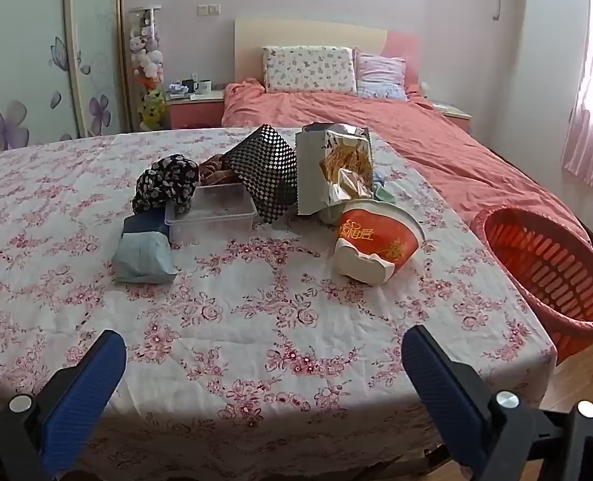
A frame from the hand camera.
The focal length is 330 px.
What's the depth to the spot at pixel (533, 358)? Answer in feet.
Maybe 0.8 ft.
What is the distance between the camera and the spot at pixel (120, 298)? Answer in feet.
0.8 ft, roughly.
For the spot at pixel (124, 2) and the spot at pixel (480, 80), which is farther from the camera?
That's the spot at pixel (480, 80).
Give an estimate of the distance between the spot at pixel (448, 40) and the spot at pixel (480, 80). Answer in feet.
Straight line: 1.8 ft.
